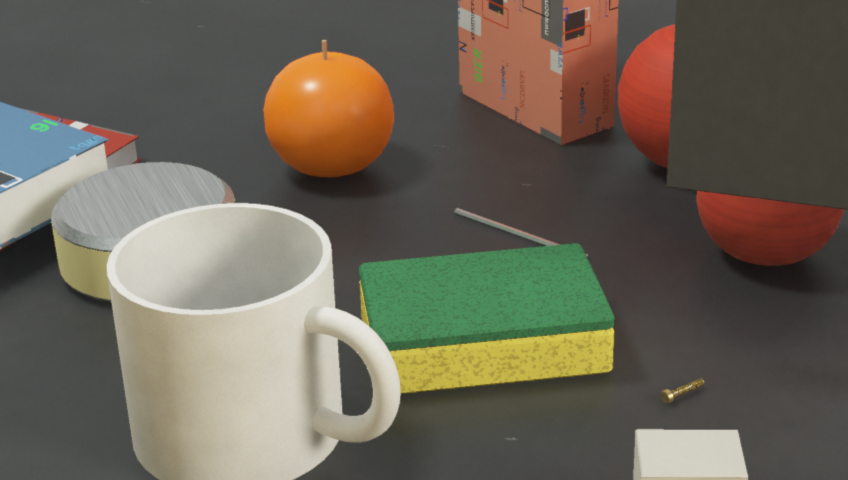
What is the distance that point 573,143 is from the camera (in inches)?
33.23

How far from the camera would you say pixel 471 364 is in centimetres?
63.7

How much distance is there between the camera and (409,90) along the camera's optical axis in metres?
0.913

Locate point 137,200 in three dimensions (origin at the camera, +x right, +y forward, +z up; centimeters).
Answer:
(-13.4, 72.4, 1.8)

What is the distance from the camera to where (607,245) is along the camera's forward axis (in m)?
0.745

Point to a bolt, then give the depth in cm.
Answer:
[670, 395], 62.7 cm

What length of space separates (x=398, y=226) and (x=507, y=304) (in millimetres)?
134

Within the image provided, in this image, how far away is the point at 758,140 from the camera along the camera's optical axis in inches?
23.53

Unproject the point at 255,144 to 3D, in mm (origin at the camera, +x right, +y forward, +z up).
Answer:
(-93, 855, 53)

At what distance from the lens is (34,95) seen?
923mm

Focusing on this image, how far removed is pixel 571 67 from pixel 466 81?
0.092 meters

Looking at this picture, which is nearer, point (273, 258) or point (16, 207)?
point (273, 258)

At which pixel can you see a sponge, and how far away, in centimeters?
[489,317], 63.8 centimeters

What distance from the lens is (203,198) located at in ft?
2.375

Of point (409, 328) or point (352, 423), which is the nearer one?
point (352, 423)

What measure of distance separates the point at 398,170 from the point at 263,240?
20.7cm

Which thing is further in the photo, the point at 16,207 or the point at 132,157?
the point at 132,157

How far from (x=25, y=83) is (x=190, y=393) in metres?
0.432

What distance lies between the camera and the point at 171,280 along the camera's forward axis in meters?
0.625
